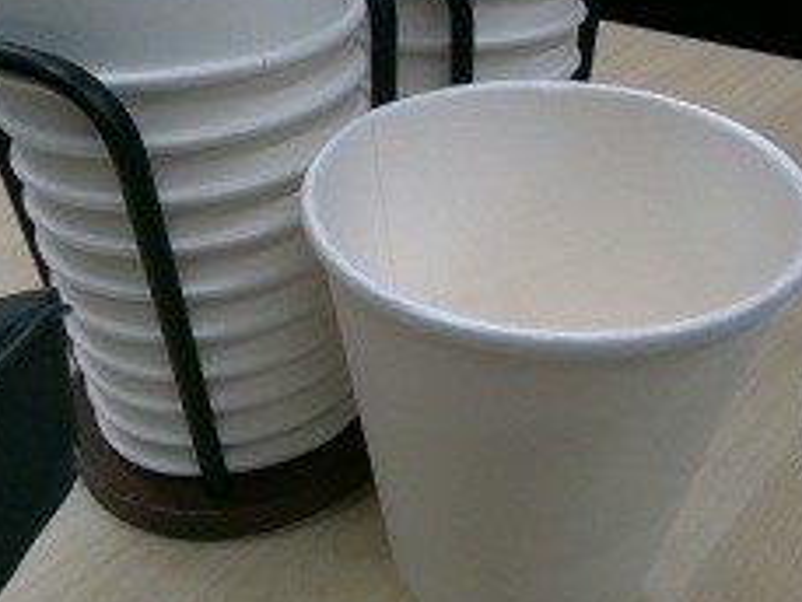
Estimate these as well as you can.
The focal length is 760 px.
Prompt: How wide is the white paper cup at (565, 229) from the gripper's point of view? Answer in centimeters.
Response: Just about 7.5 cm.

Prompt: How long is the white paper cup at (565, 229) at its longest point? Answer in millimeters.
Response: around 111 mm

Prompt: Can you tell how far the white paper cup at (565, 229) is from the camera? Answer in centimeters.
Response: That's 17.7 cm.

